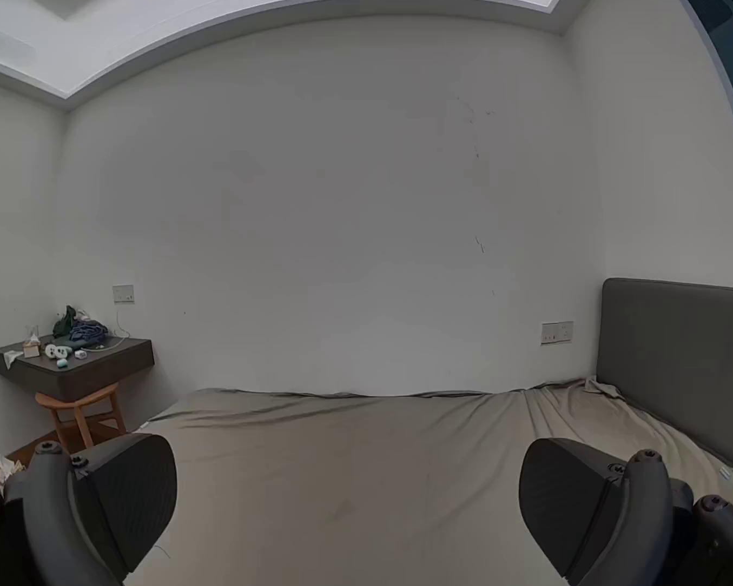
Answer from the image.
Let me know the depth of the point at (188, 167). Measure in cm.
126.2

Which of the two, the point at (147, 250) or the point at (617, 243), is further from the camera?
point at (147, 250)

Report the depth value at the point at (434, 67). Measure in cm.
116.5

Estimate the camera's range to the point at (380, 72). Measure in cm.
118.0

